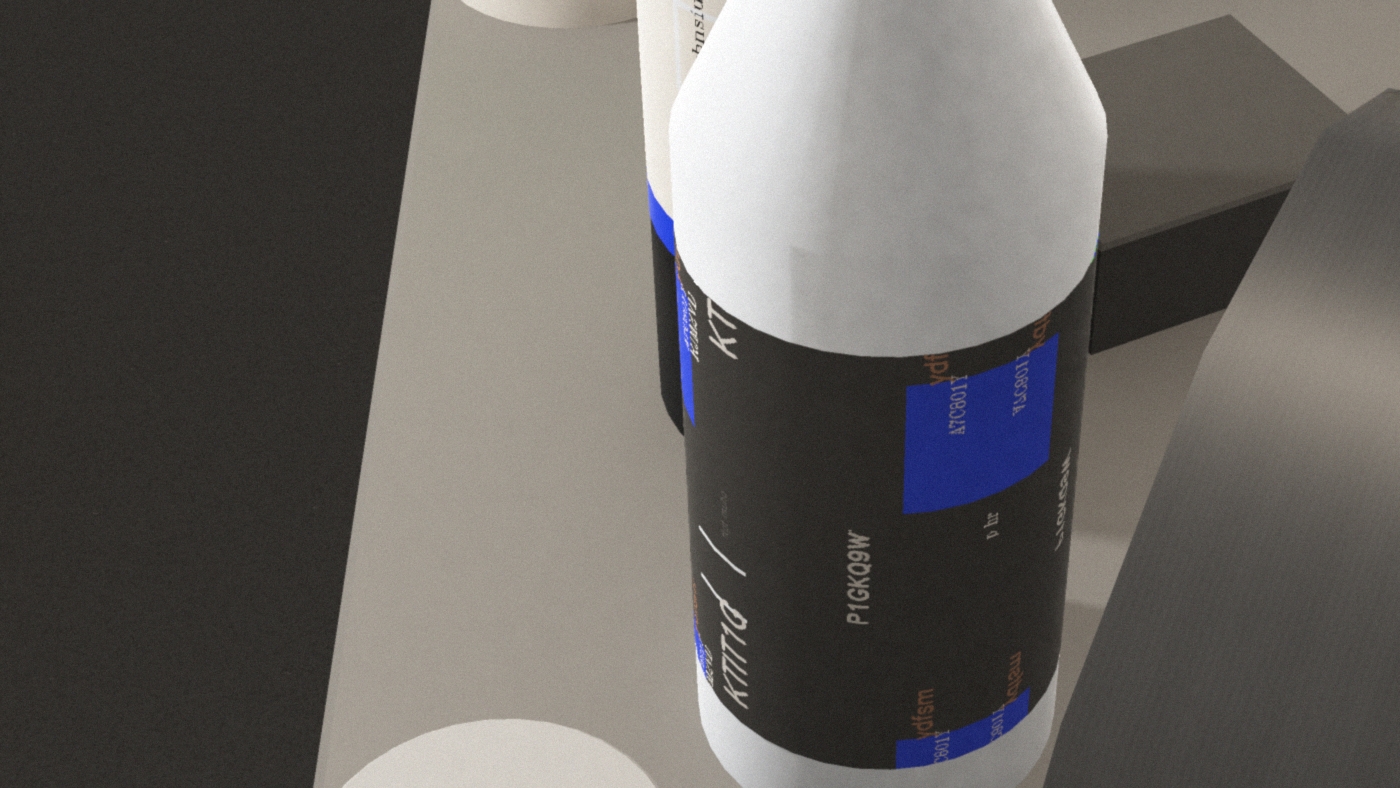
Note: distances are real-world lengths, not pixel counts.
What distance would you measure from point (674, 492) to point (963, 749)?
85mm

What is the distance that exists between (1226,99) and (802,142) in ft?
0.61

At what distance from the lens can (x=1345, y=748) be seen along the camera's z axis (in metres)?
0.13

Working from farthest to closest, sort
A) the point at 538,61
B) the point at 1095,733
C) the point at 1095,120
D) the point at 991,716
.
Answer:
the point at 538,61
the point at 991,716
the point at 1095,120
the point at 1095,733

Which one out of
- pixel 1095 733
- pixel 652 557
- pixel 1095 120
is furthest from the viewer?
pixel 652 557

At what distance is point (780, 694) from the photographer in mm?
346

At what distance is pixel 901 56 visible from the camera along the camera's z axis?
0.28 metres

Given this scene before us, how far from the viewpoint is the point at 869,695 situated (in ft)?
1.11

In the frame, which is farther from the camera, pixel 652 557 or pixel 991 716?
pixel 652 557

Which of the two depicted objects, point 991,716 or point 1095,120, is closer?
point 1095,120

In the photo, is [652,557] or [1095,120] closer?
[1095,120]

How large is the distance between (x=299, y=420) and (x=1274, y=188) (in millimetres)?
1365

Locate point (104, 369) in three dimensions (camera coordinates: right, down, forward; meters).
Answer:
(-0.434, -0.018, 1.790)

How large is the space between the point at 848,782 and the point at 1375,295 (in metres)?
0.22

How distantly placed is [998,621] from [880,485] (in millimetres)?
35

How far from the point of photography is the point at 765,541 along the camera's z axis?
0.33 m

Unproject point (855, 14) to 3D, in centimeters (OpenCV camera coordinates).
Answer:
(1.8, -4.3, 28.1)

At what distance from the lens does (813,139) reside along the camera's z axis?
0.29 metres

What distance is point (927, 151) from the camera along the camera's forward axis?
0.28 m

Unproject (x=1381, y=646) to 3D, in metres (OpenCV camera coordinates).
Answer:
(0.037, 0.014, 0.132)

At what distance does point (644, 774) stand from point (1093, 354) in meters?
0.17

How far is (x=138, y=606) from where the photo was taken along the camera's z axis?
160.9 centimetres

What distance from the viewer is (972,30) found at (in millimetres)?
283
